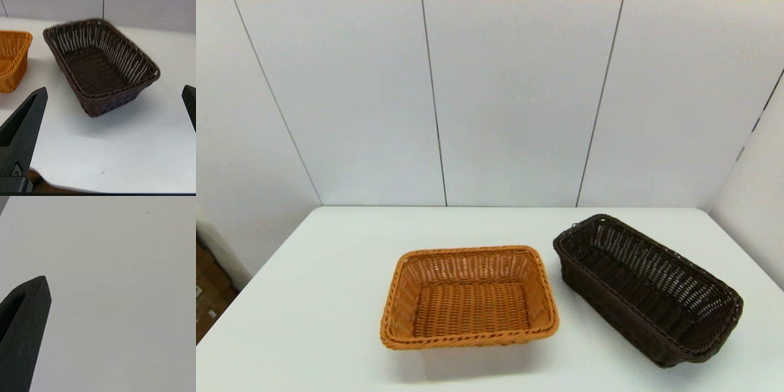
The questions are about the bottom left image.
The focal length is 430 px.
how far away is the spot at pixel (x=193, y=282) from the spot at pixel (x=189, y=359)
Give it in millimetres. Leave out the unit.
95
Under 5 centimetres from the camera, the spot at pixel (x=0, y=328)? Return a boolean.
false
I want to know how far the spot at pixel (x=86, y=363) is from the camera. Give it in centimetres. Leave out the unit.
36.9
